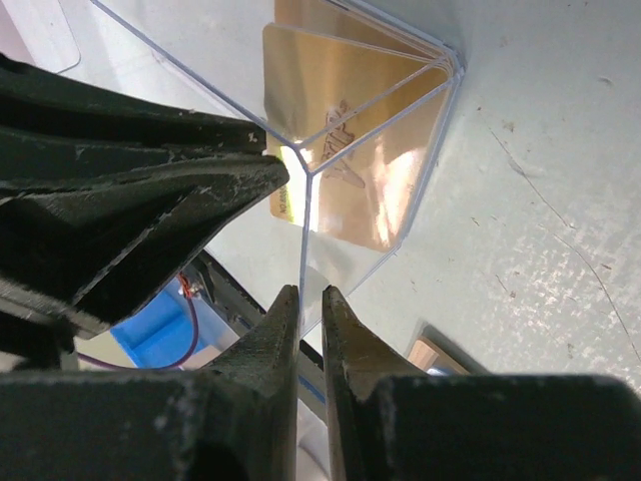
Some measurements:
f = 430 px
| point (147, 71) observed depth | 12.1 inches |
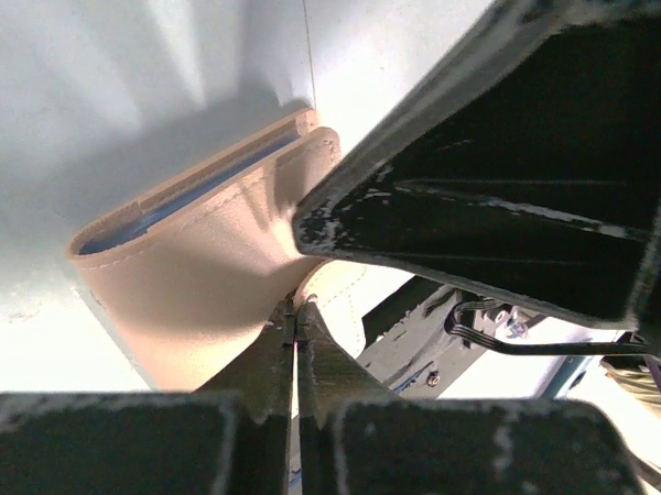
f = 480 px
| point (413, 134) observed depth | 4.0 inches |
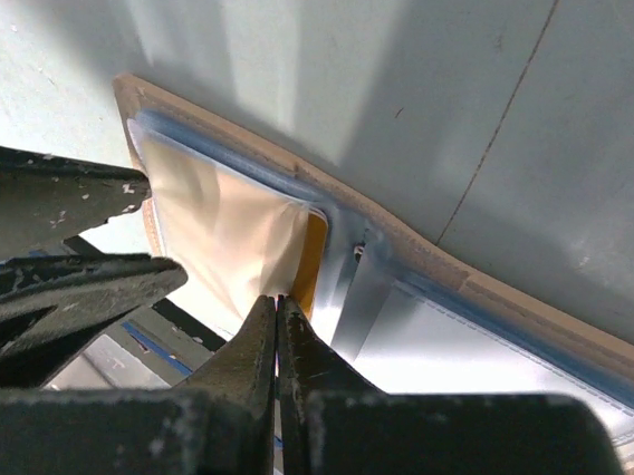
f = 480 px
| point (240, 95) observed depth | 4.2 inches |
